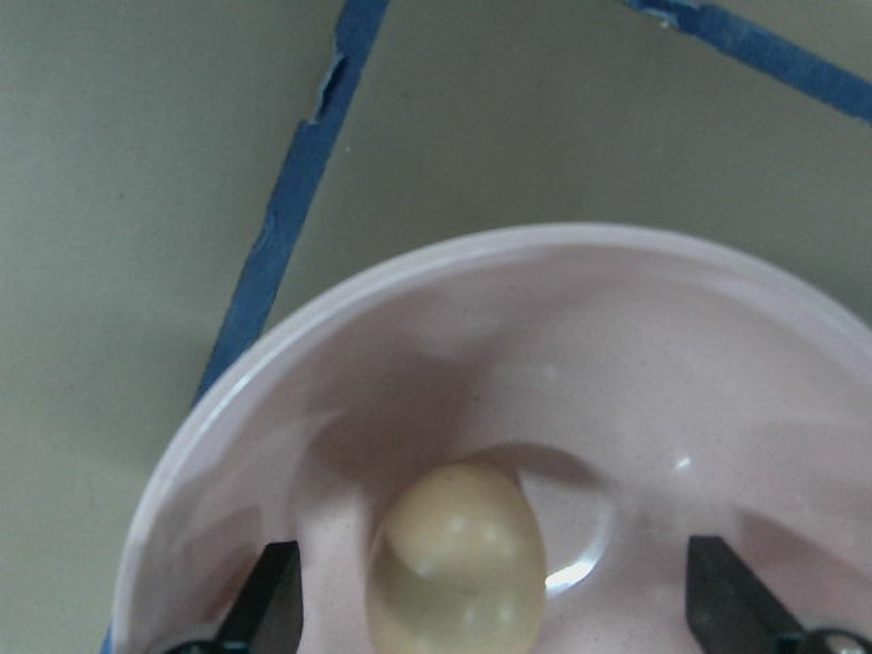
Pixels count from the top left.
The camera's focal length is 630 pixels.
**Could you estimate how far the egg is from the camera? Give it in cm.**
The egg sits about 15.1 centimeters away.

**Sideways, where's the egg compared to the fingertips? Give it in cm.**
0.9 centimeters to the left.

